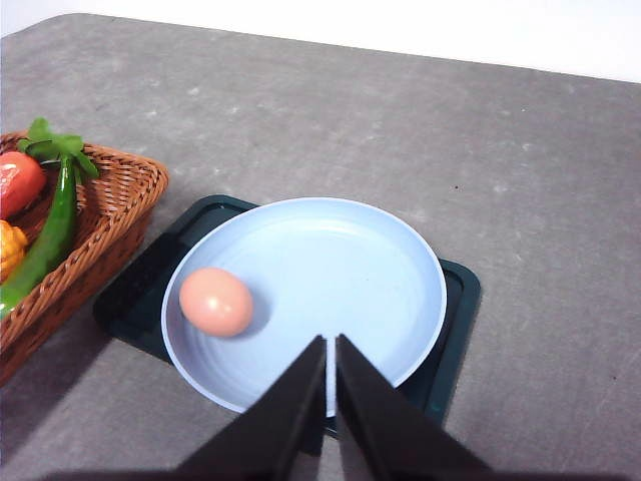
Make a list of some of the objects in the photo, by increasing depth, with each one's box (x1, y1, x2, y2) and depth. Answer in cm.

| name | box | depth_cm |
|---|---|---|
| orange egg | [179, 268, 253, 337] | 29.8 |
| orange pumpkin | [0, 220, 28, 283] | 34.8 |
| black tray | [93, 195, 480, 424] | 35.0 |
| green chili pepper | [0, 118, 98, 319] | 35.5 |
| light blue plate | [161, 197, 446, 412] | 36.6 |
| red tomato | [0, 151, 46, 219] | 38.2 |
| brown wicker basket | [0, 132, 168, 386] | 41.3 |

